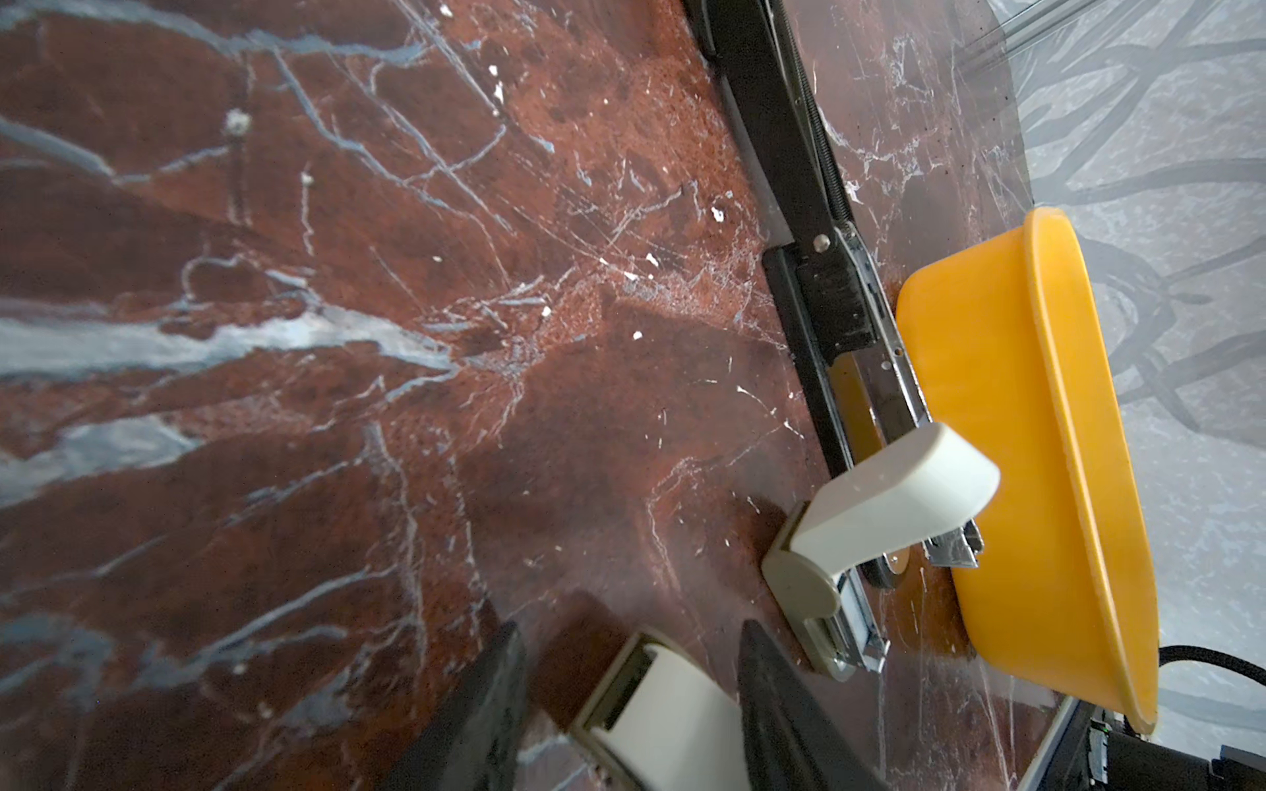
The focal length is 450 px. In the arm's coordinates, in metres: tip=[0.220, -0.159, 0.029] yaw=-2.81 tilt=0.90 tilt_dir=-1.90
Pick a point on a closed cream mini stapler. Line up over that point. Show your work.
Closed cream mini stapler: pixel (658, 712)
Where the gripper would land: (572, 626)
Error right in the image ≈ 0.005 m
Error up in the image ≈ -0.010 m
Image right, in the arm's axes = (cos(yaw), sin(yaw)) = (cos(-2.81), sin(-2.81)) = (-0.946, -0.326)
Image up, in the arm's axes = (-sin(yaw), cos(yaw)) = (0.326, -0.946)
Move = error right × image right + error up × image up = 0.005 × (-0.946, -0.326) + (-0.010) × (0.326, -0.946) = (-0.008, 0.008) m
Target = tip + move = (0.220, -0.159) + (-0.008, 0.008) = (0.212, -0.151) m
Length of the move = √((-0.008)² + 0.008²) = 0.011 m
Lined up already (within 0.02 m)? 0.011 < 0.02, so yes
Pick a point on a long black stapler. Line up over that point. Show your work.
Long black stapler: pixel (836, 302)
Where the gripper would land: (572, 626)
Error right in the image ≈ 0.101 m
Error up in the image ≈ 0.097 m
Image right, in the arm's axes = (cos(yaw), sin(yaw)) = (cos(-2.81), sin(-2.81)) = (-0.946, -0.326)
Image up, in the arm's axes = (-sin(yaw), cos(yaw)) = (0.326, -0.946)
Move = error right × image right + error up × image up = 0.101 × (-0.946, -0.326) + 0.097 × (0.326, -0.946) = (-0.064, -0.125) m
Target = tip + move = (0.220, -0.159) + (-0.064, -0.125) = (0.156, -0.284) m
Length of the move = √((-0.064)² + (-0.125)²) = 0.140 m
Lined up already (within 0.02 m)? 0.140 ≥ 0.02, so no
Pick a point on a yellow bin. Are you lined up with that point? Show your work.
Yellow bin: pixel (993, 383)
Where the gripper would land: (572, 626)
Error right in the image ≈ 0.201 m
Error up in the image ≈ 0.077 m
Image right, in the arm's axes = (cos(yaw), sin(yaw)) = (cos(-2.81), sin(-2.81)) = (-0.946, -0.326)
Image up, in the arm's axes = (-sin(yaw), cos(yaw)) = (0.326, -0.946)
Move = error right × image right + error up × image up = 0.201 × (-0.946, -0.326) + 0.077 × (0.326, -0.946) = (-0.165, -0.138) m
Target = tip + move = (0.220, -0.159) + (-0.165, -0.138) = (0.055, -0.297) m
Length of the move = √((-0.165)² + (-0.138)²) = 0.215 m
Lined up (within 0.02 m)? 0.215 ≥ 0.02, so no
